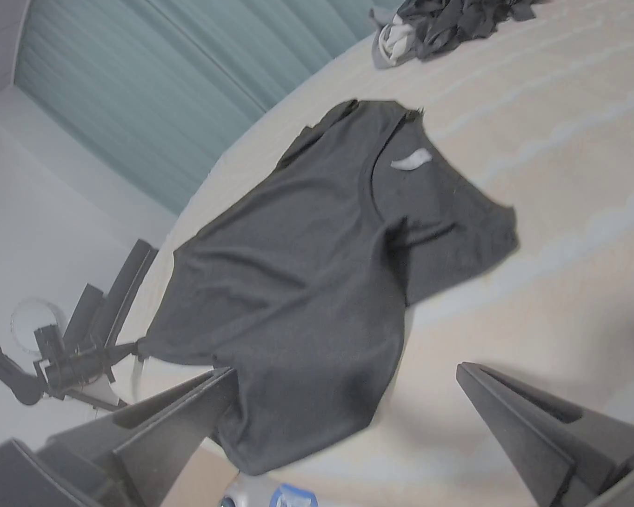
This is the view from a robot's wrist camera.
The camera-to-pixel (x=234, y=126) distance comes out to one hundred sixty-seven centimetres.
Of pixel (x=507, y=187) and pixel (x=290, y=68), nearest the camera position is pixel (x=507, y=187).
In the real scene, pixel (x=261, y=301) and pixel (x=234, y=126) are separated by one hundred eighty-six centimetres, point to point.
